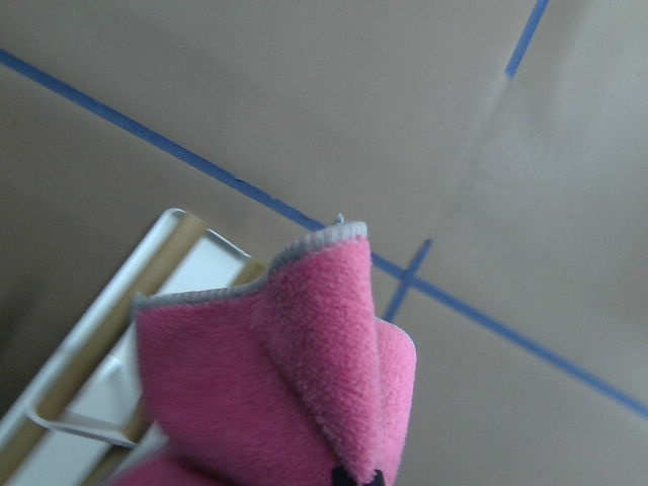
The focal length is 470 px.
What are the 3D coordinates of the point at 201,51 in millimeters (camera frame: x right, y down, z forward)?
(-99, -157, 380)

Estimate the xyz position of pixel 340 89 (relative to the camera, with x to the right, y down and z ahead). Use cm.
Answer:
(1.4, -13.3, 40.1)

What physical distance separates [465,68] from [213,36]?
0.221 meters

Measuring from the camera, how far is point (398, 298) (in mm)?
402

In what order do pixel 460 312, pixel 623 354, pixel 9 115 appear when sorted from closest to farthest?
pixel 9 115
pixel 460 312
pixel 623 354

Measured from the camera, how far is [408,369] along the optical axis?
154 mm

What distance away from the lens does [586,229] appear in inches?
17.38

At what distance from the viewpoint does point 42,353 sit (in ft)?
1.138

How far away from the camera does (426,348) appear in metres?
0.406

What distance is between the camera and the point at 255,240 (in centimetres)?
38.2

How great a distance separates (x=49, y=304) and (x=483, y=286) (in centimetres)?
35.3

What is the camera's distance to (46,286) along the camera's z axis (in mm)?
350

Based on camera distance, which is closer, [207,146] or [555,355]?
[207,146]

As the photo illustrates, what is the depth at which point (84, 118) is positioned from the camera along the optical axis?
0.361m

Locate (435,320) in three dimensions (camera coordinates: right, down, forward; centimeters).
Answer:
(9.6, 6.5, 40.8)

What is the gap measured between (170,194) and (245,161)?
6.5 centimetres

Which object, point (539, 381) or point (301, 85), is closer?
point (301, 85)

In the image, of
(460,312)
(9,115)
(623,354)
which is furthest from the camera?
(623,354)

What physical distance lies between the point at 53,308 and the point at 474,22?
42.7cm

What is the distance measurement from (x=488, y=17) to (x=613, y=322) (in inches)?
12.08

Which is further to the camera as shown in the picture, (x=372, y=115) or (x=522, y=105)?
(x=522, y=105)

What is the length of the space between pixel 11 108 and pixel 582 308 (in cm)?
50.8

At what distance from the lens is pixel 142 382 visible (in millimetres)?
174
